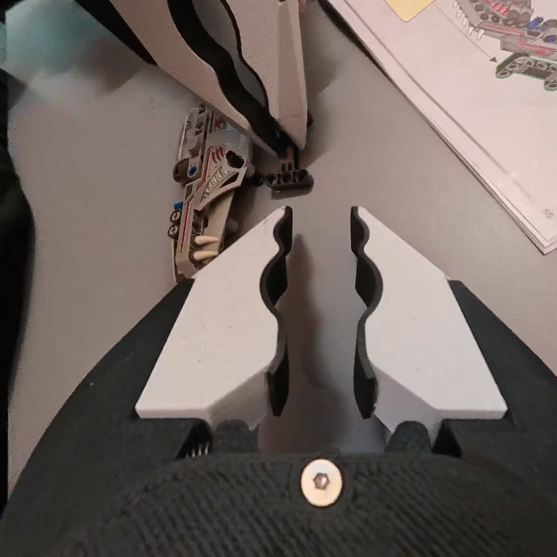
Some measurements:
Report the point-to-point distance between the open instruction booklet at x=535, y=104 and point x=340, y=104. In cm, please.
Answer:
Approx. 8.9 cm
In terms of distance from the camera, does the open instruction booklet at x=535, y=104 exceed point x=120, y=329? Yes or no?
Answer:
No
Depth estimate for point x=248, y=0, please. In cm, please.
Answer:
Approx. 11.5 cm
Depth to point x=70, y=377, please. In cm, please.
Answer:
Approx. 22.5 cm
